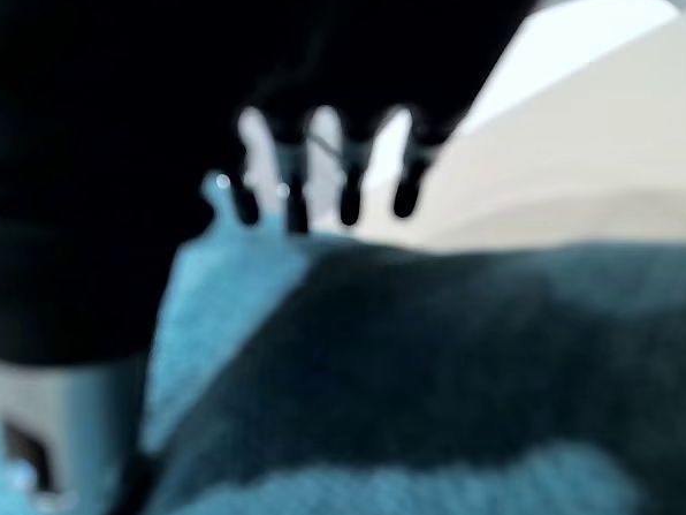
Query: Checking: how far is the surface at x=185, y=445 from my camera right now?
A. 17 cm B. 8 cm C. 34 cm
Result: B
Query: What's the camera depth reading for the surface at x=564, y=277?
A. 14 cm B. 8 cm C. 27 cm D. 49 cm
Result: B
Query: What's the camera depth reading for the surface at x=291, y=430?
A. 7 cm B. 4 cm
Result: A
